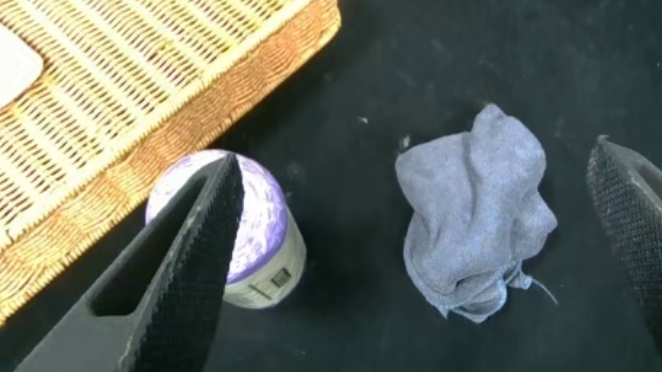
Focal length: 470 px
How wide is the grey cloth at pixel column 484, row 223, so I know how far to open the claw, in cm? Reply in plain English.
The breadth of the grey cloth at pixel column 484, row 223 is about 9.5 centimetres.
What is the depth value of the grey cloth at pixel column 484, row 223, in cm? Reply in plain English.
Measured from the camera, the grey cloth at pixel column 484, row 223 is 26.9 centimetres away.
